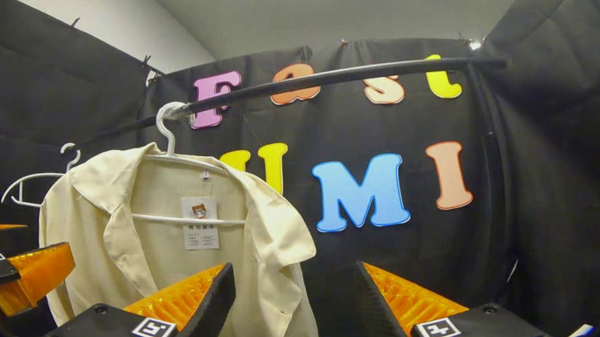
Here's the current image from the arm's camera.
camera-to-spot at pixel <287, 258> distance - 12 inches
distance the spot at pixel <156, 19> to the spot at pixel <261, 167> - 91 inches
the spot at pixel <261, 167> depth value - 38 inches
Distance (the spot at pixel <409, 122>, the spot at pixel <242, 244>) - 33 inches
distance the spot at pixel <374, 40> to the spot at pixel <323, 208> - 38 inches
